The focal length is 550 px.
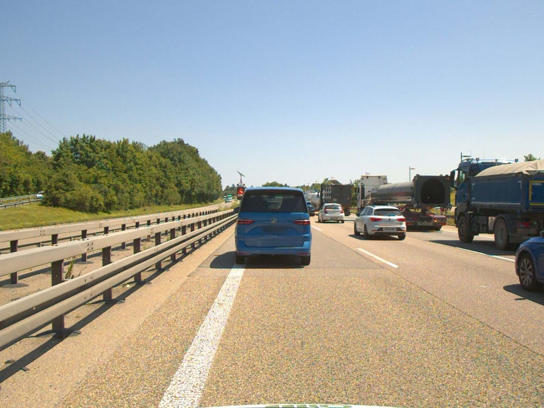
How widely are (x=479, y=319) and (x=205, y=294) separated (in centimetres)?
426

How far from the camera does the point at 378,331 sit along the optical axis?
664 centimetres

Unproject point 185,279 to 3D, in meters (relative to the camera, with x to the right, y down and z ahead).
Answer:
(-1.74, 1.44, 11.09)

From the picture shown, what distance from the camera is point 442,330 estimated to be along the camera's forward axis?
664 centimetres

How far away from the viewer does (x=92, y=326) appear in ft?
22.3

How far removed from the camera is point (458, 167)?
23.5 m

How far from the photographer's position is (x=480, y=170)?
21.8 meters

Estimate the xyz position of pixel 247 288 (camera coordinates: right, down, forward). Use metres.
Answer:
(-0.44, 1.44, 9.83)

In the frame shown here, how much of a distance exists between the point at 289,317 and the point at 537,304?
13.0 feet

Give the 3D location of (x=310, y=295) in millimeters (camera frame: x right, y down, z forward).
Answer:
(636, 1436, 9036)

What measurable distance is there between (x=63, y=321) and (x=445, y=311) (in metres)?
5.07

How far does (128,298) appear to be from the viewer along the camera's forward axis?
8.95 meters

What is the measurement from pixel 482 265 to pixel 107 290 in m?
9.29

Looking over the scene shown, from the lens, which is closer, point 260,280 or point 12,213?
point 260,280

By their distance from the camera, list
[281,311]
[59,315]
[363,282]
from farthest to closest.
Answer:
1. [363,282]
2. [281,311]
3. [59,315]

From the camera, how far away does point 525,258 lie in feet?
32.7

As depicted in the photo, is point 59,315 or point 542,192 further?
point 542,192

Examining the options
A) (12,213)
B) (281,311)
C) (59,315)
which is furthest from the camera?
(12,213)

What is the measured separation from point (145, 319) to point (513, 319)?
16.0 feet

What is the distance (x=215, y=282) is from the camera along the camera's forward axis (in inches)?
413

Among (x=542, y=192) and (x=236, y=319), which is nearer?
(x=236, y=319)

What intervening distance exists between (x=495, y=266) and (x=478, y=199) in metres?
7.94

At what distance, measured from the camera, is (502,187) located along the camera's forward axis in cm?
1890
